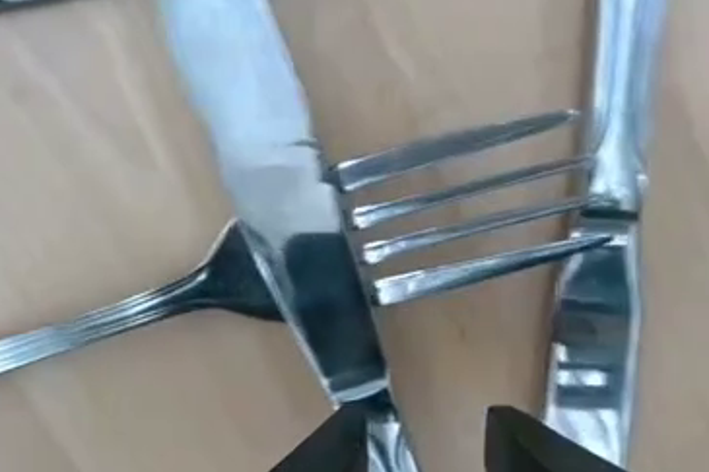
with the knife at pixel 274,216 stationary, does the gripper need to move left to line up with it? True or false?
true
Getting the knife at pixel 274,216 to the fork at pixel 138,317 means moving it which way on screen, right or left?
left
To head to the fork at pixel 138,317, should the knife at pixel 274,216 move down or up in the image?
down
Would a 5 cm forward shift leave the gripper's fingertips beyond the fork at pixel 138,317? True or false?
true
